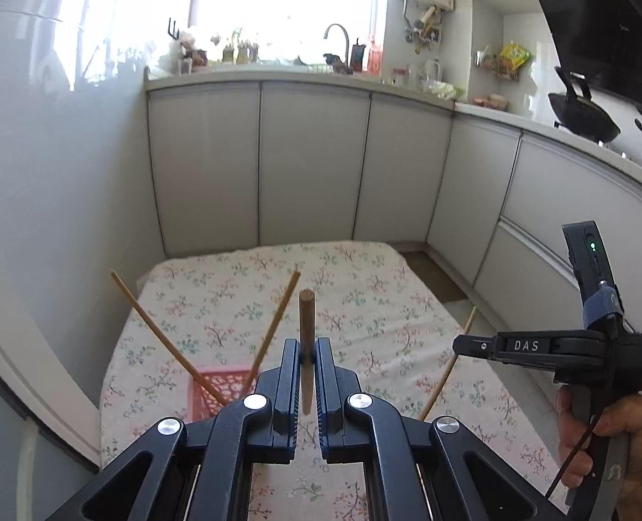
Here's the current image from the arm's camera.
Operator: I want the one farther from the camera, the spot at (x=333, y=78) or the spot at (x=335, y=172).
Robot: Of the spot at (x=333, y=78) and the spot at (x=335, y=172), the one with the larger depth is the spot at (x=335, y=172).
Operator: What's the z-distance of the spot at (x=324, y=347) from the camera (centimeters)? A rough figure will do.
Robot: The spot at (x=324, y=347) has a depth from the camera of 12 cm.
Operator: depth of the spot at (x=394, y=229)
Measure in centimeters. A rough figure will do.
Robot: Judging by eye, the spot at (x=394, y=229) is 128 cm from the camera.
